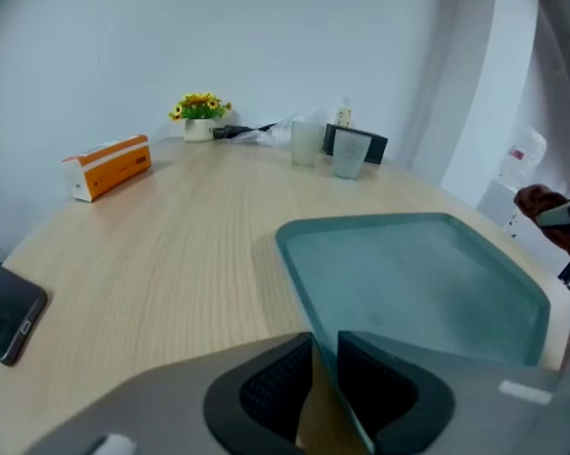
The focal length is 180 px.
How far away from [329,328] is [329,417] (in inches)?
2.25

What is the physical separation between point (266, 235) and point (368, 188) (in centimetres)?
27.1

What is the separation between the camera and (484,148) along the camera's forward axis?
649mm

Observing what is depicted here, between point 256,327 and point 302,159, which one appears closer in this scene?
point 256,327

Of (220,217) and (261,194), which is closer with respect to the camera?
(220,217)

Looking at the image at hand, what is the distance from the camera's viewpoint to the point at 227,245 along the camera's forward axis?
0.612ft

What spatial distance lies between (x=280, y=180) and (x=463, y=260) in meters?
0.320

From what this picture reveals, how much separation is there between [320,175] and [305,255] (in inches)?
10.99

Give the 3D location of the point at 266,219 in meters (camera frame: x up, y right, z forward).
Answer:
(0.010, -0.023, 0.231)

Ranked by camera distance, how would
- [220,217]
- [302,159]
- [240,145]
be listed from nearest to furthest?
[220,217]
[302,159]
[240,145]

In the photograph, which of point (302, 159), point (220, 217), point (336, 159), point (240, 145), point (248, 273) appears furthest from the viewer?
point (240, 145)

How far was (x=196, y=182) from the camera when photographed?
316 mm

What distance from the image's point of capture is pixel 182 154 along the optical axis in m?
0.484

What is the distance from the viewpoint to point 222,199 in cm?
26.7

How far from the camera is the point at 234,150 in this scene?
0.531m

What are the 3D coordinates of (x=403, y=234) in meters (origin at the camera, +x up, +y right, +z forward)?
(-0.006, 0.148, 0.203)

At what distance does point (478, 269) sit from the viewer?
0.483 feet

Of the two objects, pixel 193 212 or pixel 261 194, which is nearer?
pixel 193 212

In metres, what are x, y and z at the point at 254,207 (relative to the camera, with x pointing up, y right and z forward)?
(0.028, -0.042, 0.255)

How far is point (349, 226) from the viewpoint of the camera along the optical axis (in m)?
0.209

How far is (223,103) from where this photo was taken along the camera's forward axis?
71.5 cm

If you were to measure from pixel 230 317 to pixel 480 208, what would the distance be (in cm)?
181.6

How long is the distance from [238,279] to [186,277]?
0.147 ft
